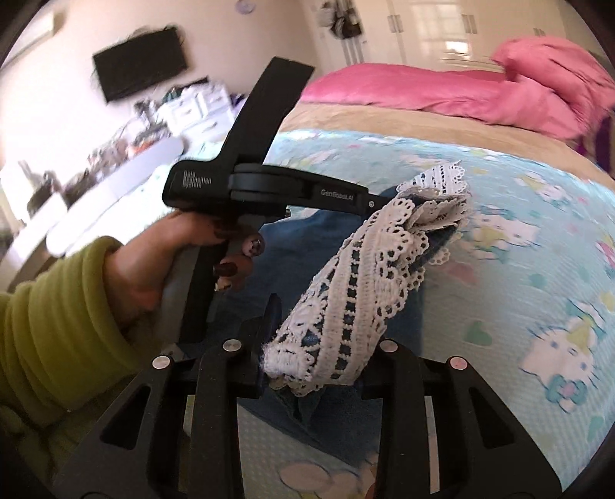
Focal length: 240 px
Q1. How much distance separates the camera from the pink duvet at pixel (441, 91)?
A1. 0.582 m

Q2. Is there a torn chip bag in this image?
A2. no

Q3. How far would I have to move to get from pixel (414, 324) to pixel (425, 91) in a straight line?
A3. 0.833 m

